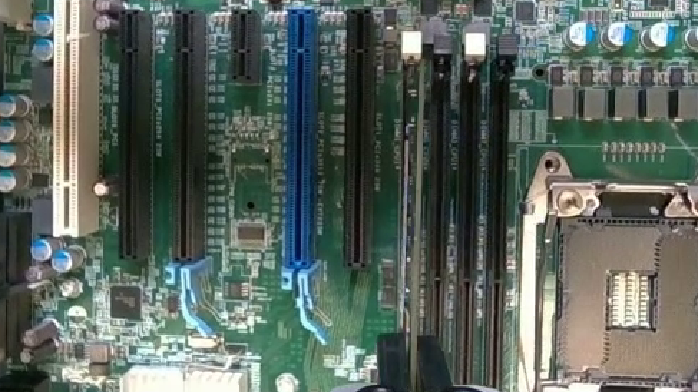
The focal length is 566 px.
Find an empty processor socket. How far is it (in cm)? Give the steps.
Location: (631, 290)
Edge pixels: (629, 381), (632, 218)
Apparent size = sqrt((632 - 629)^2 + (381 - 218)^2) = 163 px
Real size ≈ 5.8 cm
Depth = focal length * real size / apparent size = 566 * 5.8 / 163 = 20.1 cm
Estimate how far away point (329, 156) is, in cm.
20.5
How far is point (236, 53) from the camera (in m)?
0.197
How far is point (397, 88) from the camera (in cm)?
20.2
